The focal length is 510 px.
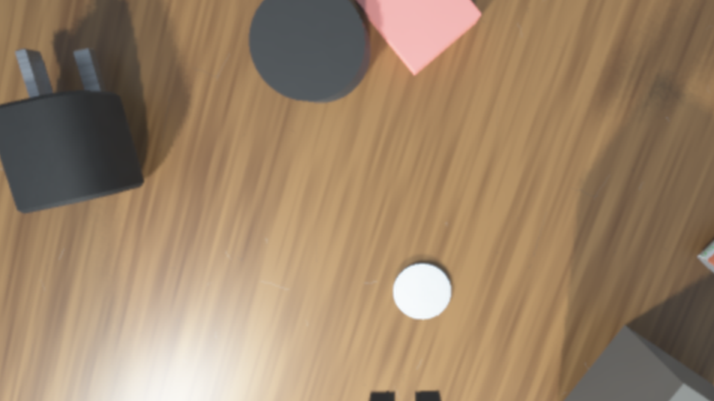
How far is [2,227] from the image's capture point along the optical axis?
248 mm

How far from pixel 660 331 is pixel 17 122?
10.83 inches

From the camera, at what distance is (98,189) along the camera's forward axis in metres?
0.20

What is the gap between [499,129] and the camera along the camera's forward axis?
0.22 metres

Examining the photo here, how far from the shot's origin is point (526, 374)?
23.4 cm

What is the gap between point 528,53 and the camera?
0.691ft

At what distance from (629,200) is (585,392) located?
8.8 cm

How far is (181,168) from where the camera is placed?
235 mm

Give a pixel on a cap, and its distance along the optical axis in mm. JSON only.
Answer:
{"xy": [308, 42], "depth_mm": 193}

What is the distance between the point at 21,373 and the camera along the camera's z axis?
0.26m

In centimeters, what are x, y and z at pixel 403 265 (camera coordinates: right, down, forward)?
(2.1, 2.9, 23.1)

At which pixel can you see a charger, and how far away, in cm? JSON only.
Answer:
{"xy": [63, 138], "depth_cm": 19.6}

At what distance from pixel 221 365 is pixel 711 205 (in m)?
0.23

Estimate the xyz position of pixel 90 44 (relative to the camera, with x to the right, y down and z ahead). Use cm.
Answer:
(-11.3, -6.7, 23.0)

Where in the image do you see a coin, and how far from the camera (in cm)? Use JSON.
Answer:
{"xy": [421, 290], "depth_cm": 23.0}

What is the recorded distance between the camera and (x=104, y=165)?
0.667 feet
